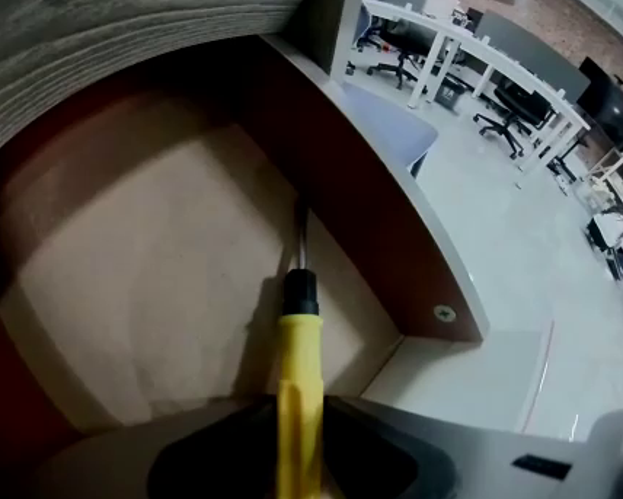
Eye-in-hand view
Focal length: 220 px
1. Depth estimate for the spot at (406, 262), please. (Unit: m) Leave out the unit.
0.105
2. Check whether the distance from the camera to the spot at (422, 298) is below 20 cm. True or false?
True.
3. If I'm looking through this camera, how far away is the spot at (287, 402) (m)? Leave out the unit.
0.080
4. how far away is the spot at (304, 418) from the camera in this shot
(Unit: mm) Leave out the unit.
75
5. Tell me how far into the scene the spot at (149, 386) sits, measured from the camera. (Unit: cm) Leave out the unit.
7.1
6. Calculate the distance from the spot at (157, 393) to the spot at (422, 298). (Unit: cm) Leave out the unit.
14.0
